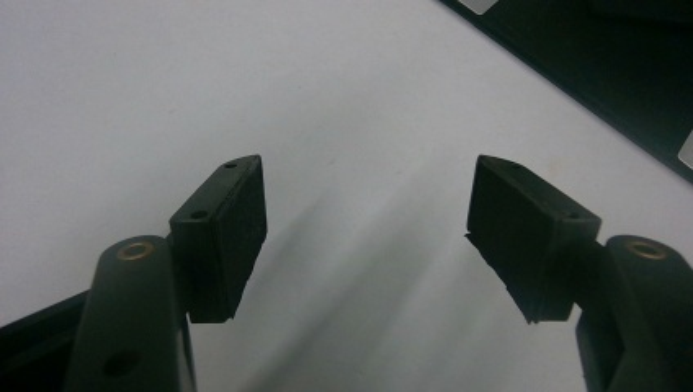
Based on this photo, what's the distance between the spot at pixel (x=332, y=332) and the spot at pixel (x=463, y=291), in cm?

about 4.5cm

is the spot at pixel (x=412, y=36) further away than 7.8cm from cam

yes

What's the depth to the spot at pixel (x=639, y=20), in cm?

about 18.4cm

